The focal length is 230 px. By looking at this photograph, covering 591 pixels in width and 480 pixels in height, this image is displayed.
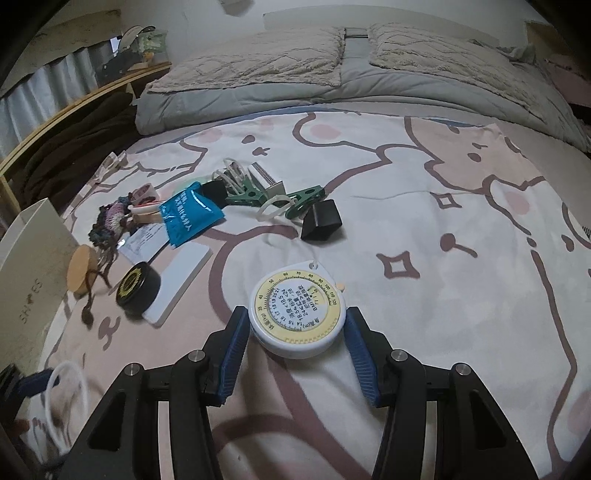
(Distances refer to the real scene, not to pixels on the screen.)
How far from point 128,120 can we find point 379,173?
89.5cm

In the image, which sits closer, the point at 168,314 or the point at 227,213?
the point at 168,314

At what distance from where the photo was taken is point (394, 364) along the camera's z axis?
70 millimetres

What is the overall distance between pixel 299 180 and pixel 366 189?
7.4cm

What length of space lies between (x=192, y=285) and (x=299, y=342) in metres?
0.109

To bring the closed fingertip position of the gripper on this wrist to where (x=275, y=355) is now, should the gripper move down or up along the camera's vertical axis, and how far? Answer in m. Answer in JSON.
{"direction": "down", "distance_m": 0.021}

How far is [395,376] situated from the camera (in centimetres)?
6.8

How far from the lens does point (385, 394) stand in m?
0.062

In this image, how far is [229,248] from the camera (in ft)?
0.616

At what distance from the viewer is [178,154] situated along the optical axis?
374 mm

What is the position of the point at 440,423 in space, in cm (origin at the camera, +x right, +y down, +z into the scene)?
(5.3, 6.3, 5.4)

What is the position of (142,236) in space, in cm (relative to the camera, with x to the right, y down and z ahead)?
(-18.5, -2.1, 22.5)

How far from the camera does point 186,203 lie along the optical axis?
21.3cm

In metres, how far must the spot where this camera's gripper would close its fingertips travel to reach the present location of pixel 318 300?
0.021

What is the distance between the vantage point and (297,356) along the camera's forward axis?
10.3 cm

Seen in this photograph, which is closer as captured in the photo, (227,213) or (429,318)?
(429,318)

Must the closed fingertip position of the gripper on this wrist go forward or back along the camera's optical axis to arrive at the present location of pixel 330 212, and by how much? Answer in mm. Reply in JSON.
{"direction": "forward", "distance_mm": 44}

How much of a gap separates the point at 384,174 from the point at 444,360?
7.66 inches

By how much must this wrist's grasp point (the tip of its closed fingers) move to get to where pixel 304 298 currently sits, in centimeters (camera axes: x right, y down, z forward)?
(0.3, -1.3, -1.3)

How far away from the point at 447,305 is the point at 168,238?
10.00 inches

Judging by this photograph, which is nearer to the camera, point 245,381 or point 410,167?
point 245,381

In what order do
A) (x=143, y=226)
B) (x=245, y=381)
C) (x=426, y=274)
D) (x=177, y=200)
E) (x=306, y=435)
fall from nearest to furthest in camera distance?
(x=306, y=435) → (x=245, y=381) → (x=426, y=274) → (x=177, y=200) → (x=143, y=226)

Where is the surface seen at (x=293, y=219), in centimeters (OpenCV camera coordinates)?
(-0.3, -2.9, 19.7)

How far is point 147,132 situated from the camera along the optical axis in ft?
2.106

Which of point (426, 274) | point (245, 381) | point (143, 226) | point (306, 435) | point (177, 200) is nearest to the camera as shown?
point (306, 435)

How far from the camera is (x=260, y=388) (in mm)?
107

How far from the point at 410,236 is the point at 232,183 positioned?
187 mm
